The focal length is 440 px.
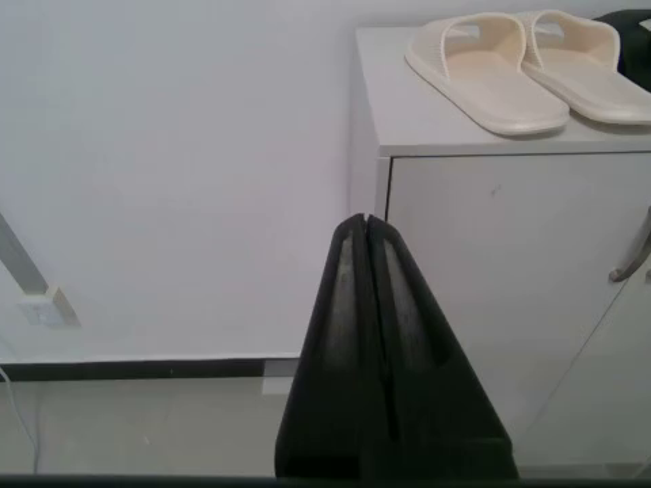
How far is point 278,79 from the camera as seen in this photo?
49.5 cm

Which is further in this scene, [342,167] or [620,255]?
[342,167]

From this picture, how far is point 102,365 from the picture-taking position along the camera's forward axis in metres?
0.825

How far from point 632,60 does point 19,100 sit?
59.9 cm

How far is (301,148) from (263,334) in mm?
383

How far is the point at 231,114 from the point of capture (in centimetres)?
51.9

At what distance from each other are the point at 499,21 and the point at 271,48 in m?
0.244

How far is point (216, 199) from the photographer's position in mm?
592

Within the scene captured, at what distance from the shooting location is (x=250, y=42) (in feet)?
1.539

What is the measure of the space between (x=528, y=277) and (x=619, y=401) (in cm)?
30.5

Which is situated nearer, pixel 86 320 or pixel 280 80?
pixel 280 80

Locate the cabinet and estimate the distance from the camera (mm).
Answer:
[509, 258], 338 mm

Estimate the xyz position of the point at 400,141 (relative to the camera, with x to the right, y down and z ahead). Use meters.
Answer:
(0.045, -0.062, 0.266)

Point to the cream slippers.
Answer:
(535,71)

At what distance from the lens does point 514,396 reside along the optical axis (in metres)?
0.500

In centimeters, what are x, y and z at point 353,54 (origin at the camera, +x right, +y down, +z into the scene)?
(2.7, -19.1, 44.4)

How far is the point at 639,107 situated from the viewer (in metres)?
0.267

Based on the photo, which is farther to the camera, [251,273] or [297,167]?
[251,273]

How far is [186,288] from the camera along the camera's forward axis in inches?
27.71
